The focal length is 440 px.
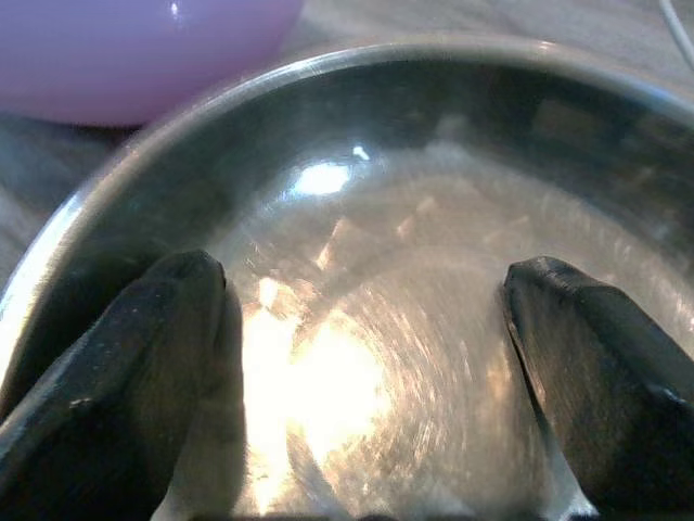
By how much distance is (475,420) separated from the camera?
0.303 feet

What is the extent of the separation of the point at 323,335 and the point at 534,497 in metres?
0.054

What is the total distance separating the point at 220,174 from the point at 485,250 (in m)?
0.072

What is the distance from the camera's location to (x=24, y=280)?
3.00 inches

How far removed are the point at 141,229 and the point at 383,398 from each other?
2.47 inches

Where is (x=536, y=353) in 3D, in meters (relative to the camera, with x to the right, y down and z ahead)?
(0.039, 0.021, 0.090)

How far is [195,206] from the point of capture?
104 mm

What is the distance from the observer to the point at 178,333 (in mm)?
71

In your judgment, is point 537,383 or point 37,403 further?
point 537,383

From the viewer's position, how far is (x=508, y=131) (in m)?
0.120

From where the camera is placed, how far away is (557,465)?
0.302ft

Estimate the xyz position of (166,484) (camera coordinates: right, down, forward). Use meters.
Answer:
(-0.029, 0.037, 0.070)

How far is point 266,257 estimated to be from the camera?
0.112 metres

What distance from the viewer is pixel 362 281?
4.28 inches

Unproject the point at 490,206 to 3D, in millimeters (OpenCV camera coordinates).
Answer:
(41, -13, 124)

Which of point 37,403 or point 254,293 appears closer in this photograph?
point 37,403

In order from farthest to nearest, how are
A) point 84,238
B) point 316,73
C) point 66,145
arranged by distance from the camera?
point 66,145
point 316,73
point 84,238

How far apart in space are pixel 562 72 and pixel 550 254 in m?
0.046

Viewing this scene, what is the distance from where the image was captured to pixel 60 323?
7.6 cm

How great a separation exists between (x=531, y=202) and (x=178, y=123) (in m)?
0.095

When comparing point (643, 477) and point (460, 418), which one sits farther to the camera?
point (460, 418)

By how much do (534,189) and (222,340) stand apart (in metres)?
0.094

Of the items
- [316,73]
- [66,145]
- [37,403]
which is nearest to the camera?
[37,403]
